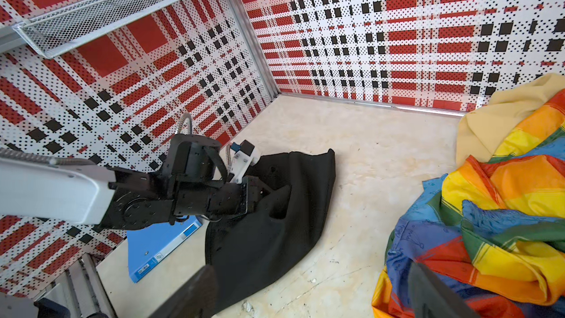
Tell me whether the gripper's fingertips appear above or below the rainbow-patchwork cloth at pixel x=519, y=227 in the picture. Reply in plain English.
The gripper's fingertips appear below the rainbow-patchwork cloth at pixel x=519, y=227 in the picture.
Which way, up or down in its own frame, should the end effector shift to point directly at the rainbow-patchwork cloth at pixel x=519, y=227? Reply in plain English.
In gripper coordinates, pointing straight at the rainbow-patchwork cloth at pixel x=519, y=227 requires the gripper to move down.
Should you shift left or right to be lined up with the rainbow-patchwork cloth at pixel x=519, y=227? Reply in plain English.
With respect to the fingers, the rainbow-patchwork cloth at pixel x=519, y=227 is located on the right.
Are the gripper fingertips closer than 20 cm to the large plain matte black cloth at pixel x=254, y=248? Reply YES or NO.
NO
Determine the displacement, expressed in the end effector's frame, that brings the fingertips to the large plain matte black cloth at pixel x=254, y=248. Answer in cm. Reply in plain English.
The TCP reaches the large plain matte black cloth at pixel x=254, y=248 after a tool-frame translation of 10.3 cm to the left, 23.4 cm down and 22.0 cm forward.
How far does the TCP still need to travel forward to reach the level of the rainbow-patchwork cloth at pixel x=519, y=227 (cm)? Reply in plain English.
Depth-wise, along the approach, the rainbow-patchwork cloth at pixel x=519, y=227 lies in front of the fingers by 12.1 cm.
